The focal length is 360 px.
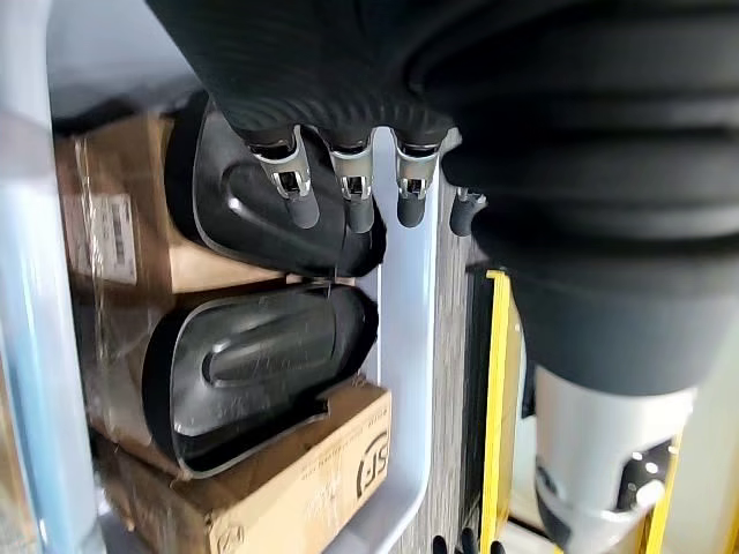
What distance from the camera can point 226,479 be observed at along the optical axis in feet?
1.168

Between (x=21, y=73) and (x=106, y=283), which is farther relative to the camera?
(x=106, y=283)

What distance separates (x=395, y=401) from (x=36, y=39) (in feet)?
1.764

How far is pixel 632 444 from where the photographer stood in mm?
61

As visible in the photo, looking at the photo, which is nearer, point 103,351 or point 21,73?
point 21,73

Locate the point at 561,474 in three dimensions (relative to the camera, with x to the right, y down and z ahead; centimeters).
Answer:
(3.6, 3.5, 7.1)

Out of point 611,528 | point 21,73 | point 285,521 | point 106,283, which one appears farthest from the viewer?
point 285,521

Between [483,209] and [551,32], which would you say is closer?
[551,32]

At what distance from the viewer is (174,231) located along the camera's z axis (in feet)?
0.929

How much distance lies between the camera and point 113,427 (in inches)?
14.41

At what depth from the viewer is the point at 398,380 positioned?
1.873ft

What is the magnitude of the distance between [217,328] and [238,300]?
30 mm

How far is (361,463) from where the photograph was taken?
499 mm

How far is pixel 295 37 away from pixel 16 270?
0.165m

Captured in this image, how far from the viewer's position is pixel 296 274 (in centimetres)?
38.6

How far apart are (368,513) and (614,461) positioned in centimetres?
53.4

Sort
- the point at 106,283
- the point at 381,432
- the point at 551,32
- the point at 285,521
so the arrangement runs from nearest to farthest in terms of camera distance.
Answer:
the point at 551,32 → the point at 106,283 → the point at 285,521 → the point at 381,432

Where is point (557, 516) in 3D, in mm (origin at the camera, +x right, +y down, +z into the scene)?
(37, 45, 75)

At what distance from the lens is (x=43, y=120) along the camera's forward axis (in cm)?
15.5

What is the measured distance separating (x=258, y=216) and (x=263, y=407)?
0.189 m

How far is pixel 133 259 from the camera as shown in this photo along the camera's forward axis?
30.4 centimetres

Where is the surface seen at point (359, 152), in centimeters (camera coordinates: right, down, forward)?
(-0.7, -5.5, 13.8)

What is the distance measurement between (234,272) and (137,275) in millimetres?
76
